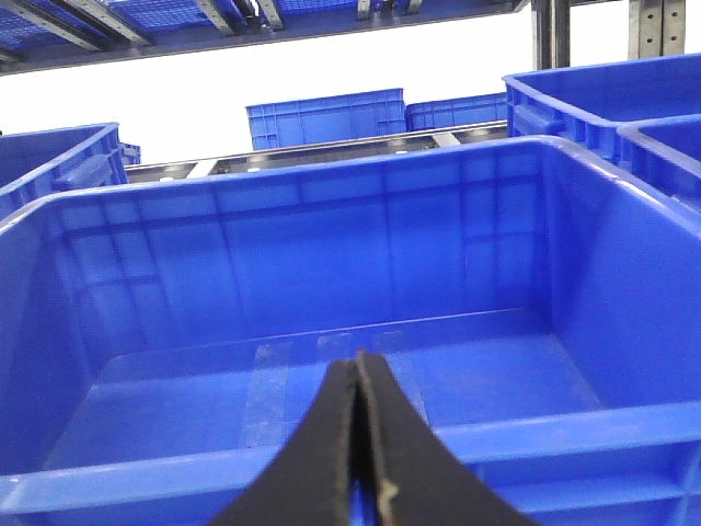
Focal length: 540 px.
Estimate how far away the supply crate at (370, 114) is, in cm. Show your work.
Physical size ≈ 39.3 cm
Edges: (251, 128), (404, 110)
Apparent size = √((404 - 251)² + (128 - 110)²) = 154 px
Distance = focal length · physical size / apparent size = 540 · 39.3 / 154 = 137.8 cm
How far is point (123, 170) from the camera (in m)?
0.72
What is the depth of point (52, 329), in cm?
41.4
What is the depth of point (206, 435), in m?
0.39
